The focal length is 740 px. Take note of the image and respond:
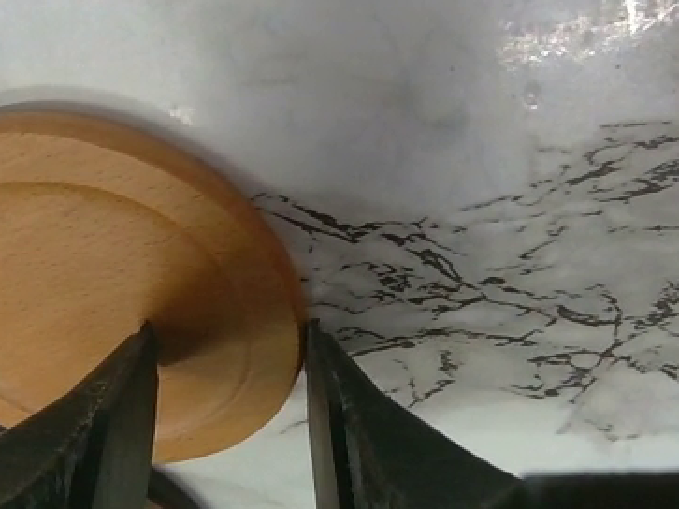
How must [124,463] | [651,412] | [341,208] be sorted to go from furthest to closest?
[651,412]
[341,208]
[124,463]

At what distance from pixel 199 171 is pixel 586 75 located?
0.210 feet

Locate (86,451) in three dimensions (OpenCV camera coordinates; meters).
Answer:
(-0.031, 0.024, 0.087)

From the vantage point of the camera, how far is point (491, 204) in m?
0.130

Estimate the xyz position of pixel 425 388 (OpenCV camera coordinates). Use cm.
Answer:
(1.8, 2.8, 15.8)

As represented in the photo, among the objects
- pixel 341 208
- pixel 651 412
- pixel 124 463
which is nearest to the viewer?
pixel 124 463

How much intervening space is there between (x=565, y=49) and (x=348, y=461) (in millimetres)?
68

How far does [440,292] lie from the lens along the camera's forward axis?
0.467 ft

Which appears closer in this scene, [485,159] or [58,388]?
[485,159]

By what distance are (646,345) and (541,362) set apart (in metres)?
0.019

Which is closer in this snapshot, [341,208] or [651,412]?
[341,208]

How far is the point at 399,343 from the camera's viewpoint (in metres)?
0.151

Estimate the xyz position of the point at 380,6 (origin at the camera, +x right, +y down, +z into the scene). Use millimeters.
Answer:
(6, -37, 110)

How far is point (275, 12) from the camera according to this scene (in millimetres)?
112

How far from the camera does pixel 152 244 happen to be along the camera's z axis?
0.438ft

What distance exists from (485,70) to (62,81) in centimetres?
6.9

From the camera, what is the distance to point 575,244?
13.3 centimetres

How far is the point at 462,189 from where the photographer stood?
0.128 meters

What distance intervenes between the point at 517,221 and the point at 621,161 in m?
0.019

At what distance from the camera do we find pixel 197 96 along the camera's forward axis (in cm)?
12.1

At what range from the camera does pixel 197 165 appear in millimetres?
127

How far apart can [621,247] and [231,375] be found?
79mm

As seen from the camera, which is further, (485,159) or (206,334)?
(206,334)
